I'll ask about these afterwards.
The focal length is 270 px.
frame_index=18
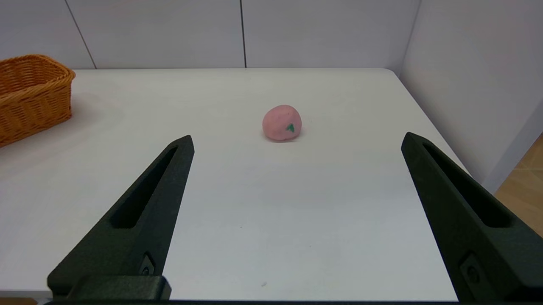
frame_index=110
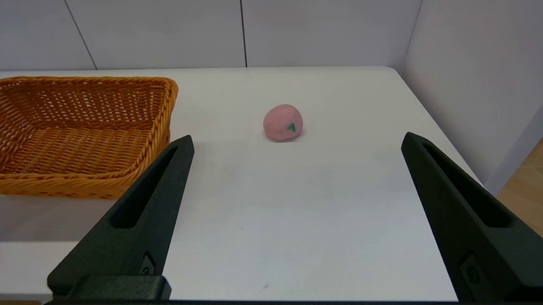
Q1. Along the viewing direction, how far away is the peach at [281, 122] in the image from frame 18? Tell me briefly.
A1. It's about 409 mm away.

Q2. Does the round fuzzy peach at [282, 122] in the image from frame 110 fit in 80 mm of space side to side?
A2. yes

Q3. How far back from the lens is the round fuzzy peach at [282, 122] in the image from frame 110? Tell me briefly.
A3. Roughly 409 mm from the viewpoint.

